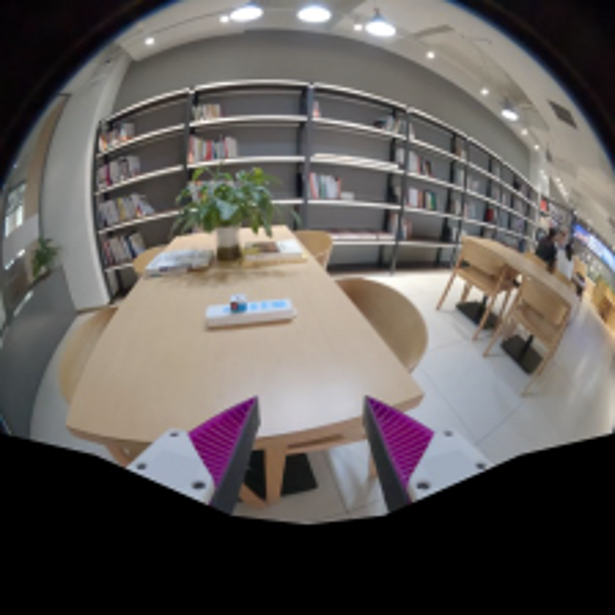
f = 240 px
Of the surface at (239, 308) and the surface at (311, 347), the surface at (239, 308) is higher.
